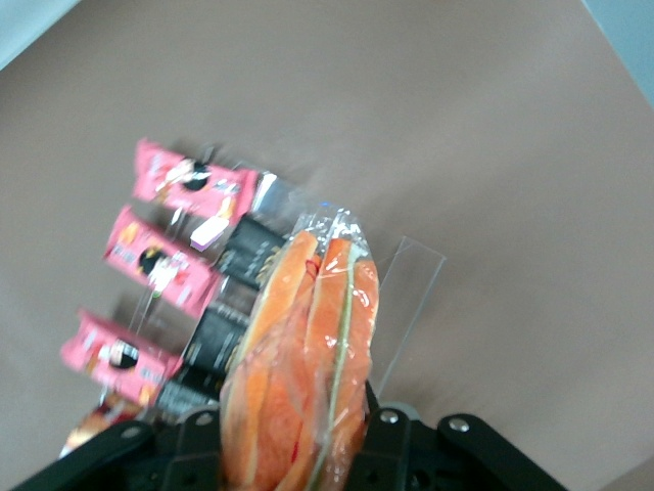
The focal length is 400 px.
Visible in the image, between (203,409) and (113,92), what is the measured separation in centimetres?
43.1

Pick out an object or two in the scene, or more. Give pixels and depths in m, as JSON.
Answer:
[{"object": "sandwich", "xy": [307, 358], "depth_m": 0.112}]

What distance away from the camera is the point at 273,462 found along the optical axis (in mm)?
94

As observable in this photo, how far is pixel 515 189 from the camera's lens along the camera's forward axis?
0.433 metres

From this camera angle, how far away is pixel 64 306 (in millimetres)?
454

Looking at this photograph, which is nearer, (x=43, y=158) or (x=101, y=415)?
(x=101, y=415)

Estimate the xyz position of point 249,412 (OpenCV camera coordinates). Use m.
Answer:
(-0.022, 0.044, 0.104)

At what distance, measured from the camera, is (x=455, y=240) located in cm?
44.0

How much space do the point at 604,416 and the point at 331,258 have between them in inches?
19.38

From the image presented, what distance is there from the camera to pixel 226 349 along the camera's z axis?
1.085ft

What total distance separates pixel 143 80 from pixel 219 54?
8.8cm

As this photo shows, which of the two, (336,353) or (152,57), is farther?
(152,57)

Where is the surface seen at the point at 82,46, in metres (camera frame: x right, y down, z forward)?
(-0.271, -0.217, 0.424)

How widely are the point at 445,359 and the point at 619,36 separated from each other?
0.397 meters

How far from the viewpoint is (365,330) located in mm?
124

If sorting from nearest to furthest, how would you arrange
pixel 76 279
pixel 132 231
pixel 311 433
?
pixel 311 433 → pixel 132 231 → pixel 76 279

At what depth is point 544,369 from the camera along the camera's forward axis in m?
0.455

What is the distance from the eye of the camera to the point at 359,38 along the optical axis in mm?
419
